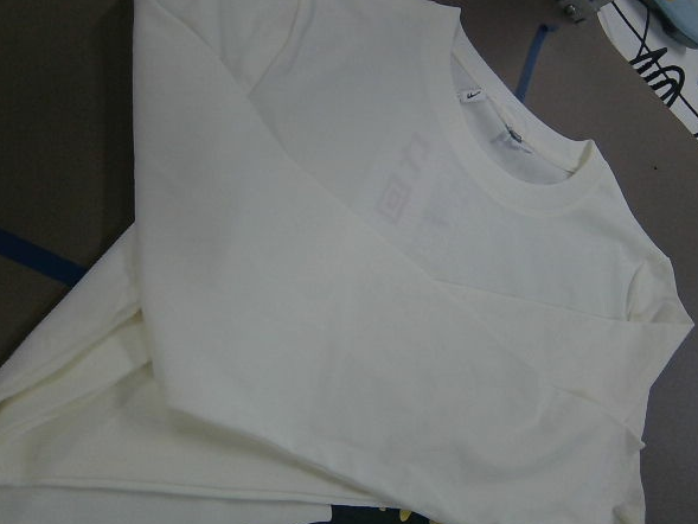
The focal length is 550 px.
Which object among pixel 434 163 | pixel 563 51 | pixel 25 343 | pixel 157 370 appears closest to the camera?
pixel 25 343

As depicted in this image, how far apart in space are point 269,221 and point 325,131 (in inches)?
2.68

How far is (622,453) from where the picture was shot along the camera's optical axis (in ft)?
1.41

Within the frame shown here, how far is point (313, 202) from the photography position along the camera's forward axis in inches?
12.43

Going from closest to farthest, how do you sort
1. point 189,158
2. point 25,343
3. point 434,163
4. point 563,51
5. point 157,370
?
point 25,343 → point 157,370 → point 189,158 → point 434,163 → point 563,51

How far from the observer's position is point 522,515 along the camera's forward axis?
0.37 m

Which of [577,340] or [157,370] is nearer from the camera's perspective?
[157,370]

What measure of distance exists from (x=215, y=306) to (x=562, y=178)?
0.31 meters

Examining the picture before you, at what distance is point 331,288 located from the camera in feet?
1.04

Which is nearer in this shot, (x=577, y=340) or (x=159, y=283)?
(x=159, y=283)

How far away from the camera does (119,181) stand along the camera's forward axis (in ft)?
0.86

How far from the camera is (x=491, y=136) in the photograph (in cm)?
40.4

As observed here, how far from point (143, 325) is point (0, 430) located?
0.226ft

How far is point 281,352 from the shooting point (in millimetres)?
294

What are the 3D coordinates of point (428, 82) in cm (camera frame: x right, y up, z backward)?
(5.4, 12.3, -37.6)

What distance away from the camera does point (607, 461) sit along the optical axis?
423 millimetres

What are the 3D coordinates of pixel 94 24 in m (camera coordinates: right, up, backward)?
(-0.121, 0.113, -0.262)

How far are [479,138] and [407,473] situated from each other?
0.768 feet

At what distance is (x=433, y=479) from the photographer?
0.34 m

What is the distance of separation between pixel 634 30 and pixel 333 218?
23.72 inches

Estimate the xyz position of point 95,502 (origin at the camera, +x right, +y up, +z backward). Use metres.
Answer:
(-0.110, -0.105, -0.241)

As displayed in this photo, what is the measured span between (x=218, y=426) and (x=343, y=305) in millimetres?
95

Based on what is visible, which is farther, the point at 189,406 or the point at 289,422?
the point at 289,422
